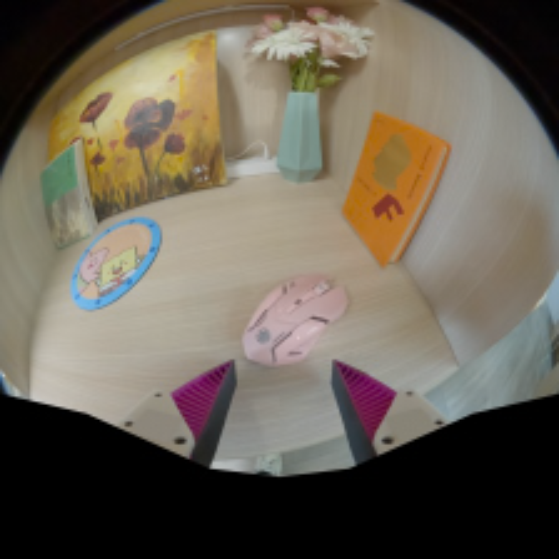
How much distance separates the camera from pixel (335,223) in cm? Approx. 34.4 cm.
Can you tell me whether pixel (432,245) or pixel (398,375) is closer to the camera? Pixel (398,375).
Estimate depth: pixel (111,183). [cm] Approx. 33.1 cm.
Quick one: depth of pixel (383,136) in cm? Approx. 21.4 cm.
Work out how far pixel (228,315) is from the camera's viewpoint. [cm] Approx. 23.6 cm.
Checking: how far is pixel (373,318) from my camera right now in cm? Approx. 23.4 cm.
